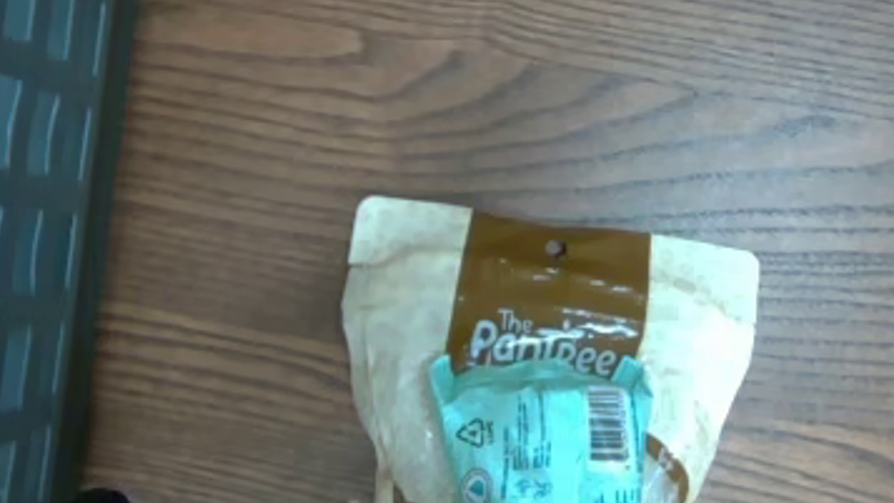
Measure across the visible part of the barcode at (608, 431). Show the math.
Actual size ≈ 2.5 cm
Endpoints: (607, 386), (610, 461)
Size in pixels = sqrt((610 - 607)^2 + (461 - 386)^2) = 75 px
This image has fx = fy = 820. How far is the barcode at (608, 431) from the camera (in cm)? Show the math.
Depth = focal length * actual size / size in pixels = 820 * 2.5 / 75 = 27.3 cm
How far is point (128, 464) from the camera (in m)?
0.318
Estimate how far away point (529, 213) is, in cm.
31.6
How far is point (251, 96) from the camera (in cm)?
31.9
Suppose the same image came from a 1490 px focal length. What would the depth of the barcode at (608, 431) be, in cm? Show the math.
Depth = focal length * actual size / size in pixels = 1490 * 2.5 / 75 = 49.7 cm
